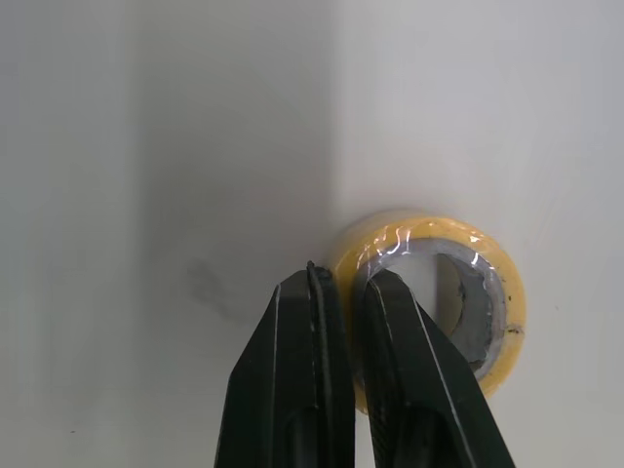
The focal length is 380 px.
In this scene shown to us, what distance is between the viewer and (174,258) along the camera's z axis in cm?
10.0

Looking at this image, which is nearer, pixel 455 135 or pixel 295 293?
pixel 295 293

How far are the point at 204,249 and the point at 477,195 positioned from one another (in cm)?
7.3

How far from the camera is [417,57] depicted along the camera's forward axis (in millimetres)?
98

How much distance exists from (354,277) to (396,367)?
27 millimetres

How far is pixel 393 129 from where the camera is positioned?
0.099m

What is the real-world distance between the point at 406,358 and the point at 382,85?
69 millimetres

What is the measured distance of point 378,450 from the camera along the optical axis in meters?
0.068

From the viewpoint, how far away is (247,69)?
9.5 cm

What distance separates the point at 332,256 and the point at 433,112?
0.046m

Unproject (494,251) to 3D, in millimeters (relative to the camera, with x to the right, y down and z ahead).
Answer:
(46, 4, 95)

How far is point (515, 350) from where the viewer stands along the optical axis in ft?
0.306

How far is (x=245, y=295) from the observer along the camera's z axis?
10.1 centimetres

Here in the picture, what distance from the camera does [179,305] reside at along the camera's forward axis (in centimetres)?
10.1

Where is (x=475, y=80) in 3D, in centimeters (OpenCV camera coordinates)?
(4.3, -4.1, 9.9)

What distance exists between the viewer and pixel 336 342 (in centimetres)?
6.5

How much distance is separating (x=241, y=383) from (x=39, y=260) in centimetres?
7.4

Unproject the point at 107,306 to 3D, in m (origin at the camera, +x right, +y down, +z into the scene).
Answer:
(-0.055, 0.019, 0.101)

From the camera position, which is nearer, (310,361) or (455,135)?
(310,361)

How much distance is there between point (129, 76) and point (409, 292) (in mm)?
84

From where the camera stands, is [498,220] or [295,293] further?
[498,220]
